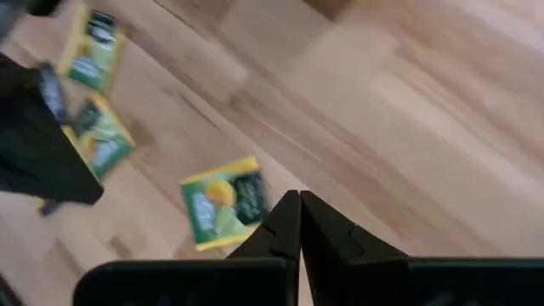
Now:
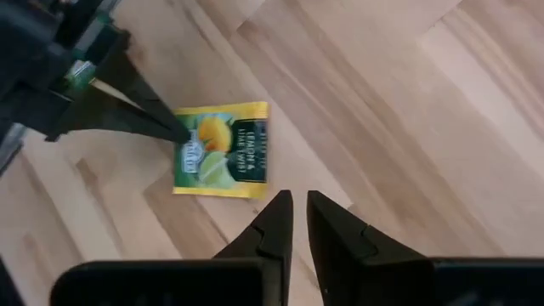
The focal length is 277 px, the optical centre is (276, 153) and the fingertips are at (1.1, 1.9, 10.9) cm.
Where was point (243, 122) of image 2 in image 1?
[240, 177]
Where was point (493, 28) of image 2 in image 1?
[425, 67]
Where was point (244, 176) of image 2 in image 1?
[252, 220]
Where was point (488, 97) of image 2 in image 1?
[434, 117]
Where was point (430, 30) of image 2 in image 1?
[378, 76]
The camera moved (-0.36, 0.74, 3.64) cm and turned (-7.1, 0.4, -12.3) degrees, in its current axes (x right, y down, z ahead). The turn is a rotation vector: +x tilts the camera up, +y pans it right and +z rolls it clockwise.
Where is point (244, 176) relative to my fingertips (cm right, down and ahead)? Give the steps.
Same point in image 1: (252, 220)
Lens distortion: small
Corrected for the turn = (252, 220) rotated by (7.1, -0.4, 12.3) degrees = (241, 178)
Shift in x = 241 − 244 = -3 px, too small to triangulate
Depth ≈ 19.4 cm
Right of the camera = (x − centre x) × depth ÷ focal length = (244 − 276) × 19.4 ÷ 277 = -2.2 cm
Down from the camera = (y − centre y) × depth ÷ focal length = (176 − 153) × 19.4 ÷ 277 = 1.6 cm
From the fingertips = (right, down, depth) − fingertips = (-2.2, 1.6, 19.4) − (1.1, 1.9, 10.9) = (-3.3, -0.3, 8.5) cm
Would closing now pinch that exact spot? no
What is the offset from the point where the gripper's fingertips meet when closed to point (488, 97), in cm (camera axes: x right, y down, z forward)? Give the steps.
Same point in image 1: (434, 117)
Lens distortion: small
Corrected for the turn = (434, 117) rotated by (7.1, -0.4, 12.3) degrees = (442, 117)
Shift in x = 442 − 488 = -46 px
Pixels from centre = 442 − 276 = 166 px
Depth = (focal length × move right − pixels from centre × move ahead) ÷ shift = (277 × (-0.36) − 166 × 3.64) ÷ (-46) = (-99.72 − 604.24) ÷ (-46) = -703.96 ÷ (-46) = 15.3 cm
Right of the camera ≈ 11.9 cm
Down from the camera ≈ -3.1 cm
From the fingertips = (right, down, depth) − fingertips = (11.9, -3.1, 15.3) − (1.1, 1.9, 10.9) = (10.8, -5.0, 4.4) cm
Would closing now pinch that exact spot? no
